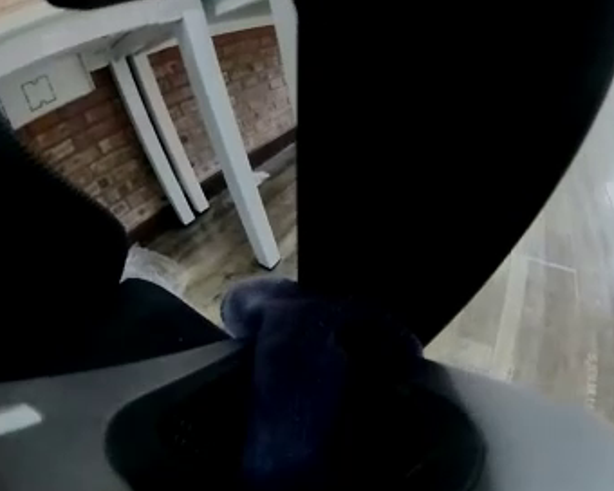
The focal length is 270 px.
How far off is the spot at x=141, y=195 from whoever took this picture? Answer in millimeters.
936

Let me know the depth of the brick wall at x=85, y=136. Answer in millimeters.
705

How far are the spot at x=141, y=195 and the brick wall at x=85, y=136 from each other? Answer in millimeters.
301

How far is the dark blue cloth at x=295, y=372 from the spot at x=129, y=157? Answer in millimeters.
1056

Could you estimate how far the spot at x=64, y=150 is from the camera? Answer in millimeters.
666

Is it the spot at x=129, y=157 or the dark blue cloth at x=295, y=372 that's closer to the camera?
dark blue cloth at x=295, y=372

Which object lies further away from the lens, the spot at x=185, y=172 or the spot at x=215, y=280?
spot at x=185, y=172

